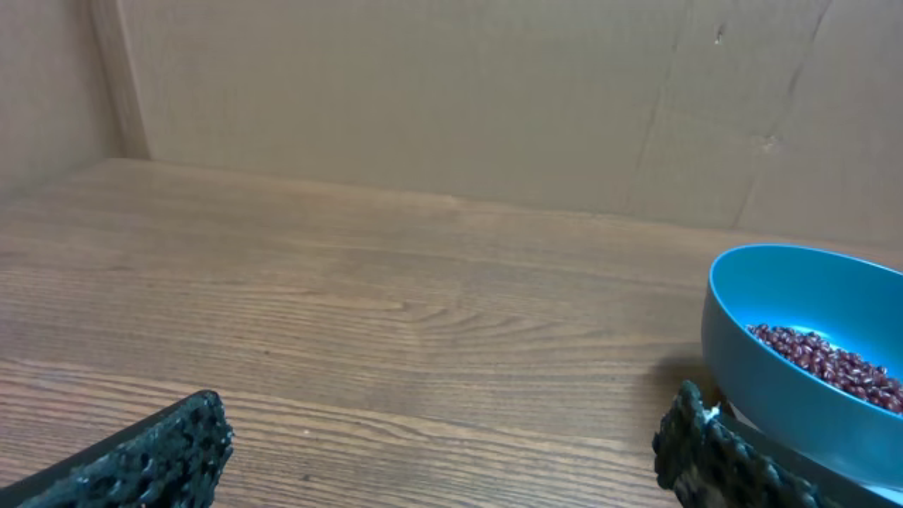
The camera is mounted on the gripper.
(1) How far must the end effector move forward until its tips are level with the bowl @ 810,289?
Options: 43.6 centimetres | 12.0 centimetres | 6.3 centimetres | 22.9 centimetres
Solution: 22.9 centimetres
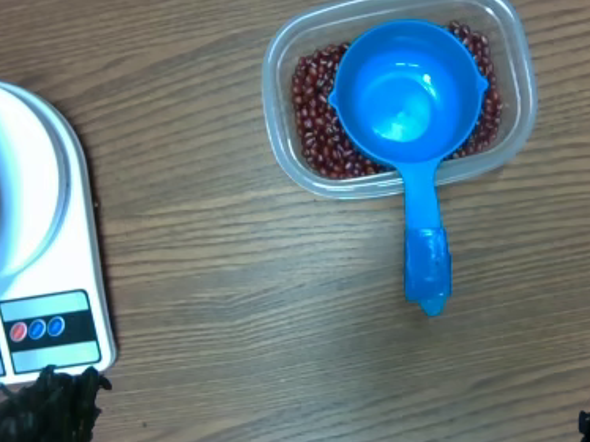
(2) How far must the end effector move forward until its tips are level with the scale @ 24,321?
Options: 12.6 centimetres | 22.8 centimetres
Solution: 22.8 centimetres
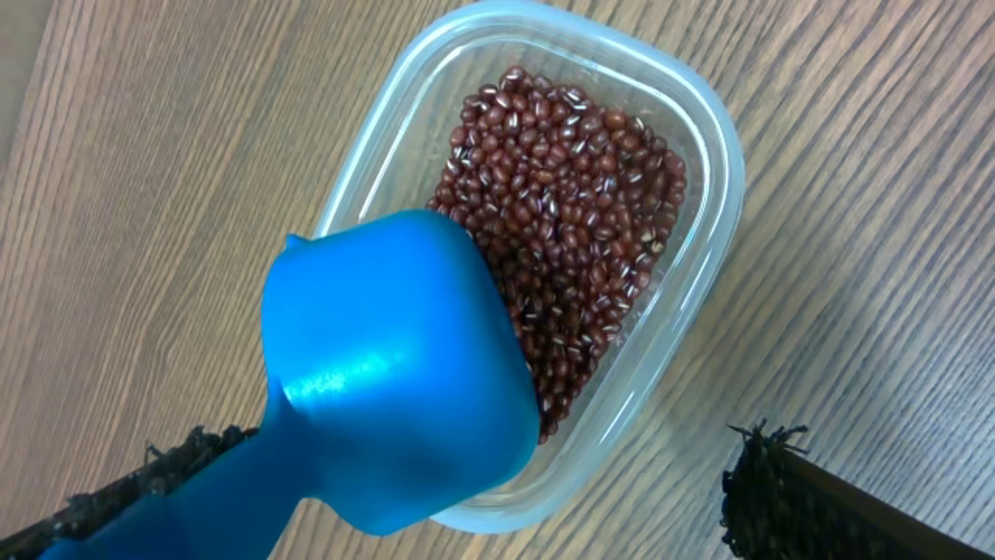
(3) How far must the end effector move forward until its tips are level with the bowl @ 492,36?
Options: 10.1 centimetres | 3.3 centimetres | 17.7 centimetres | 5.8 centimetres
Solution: 10.1 centimetres
